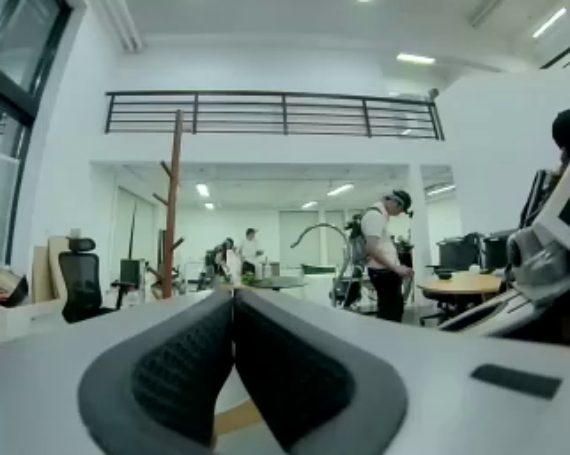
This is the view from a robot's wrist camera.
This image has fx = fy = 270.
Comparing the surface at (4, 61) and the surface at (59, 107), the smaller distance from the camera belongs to the surface at (4, 61).
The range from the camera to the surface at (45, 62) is 8 feet.
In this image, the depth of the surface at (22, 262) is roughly 8 feet.
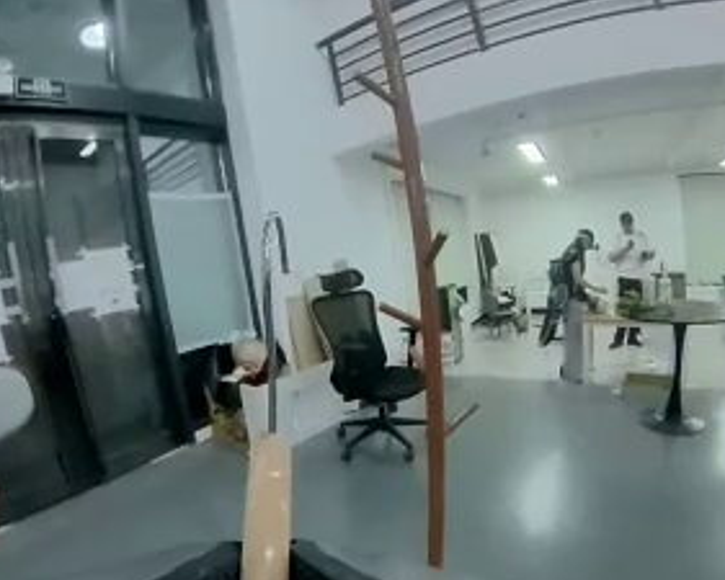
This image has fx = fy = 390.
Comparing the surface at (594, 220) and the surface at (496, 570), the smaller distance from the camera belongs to the surface at (496, 570).
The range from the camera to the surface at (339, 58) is 14 feet.
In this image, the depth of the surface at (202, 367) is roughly 10 feet.
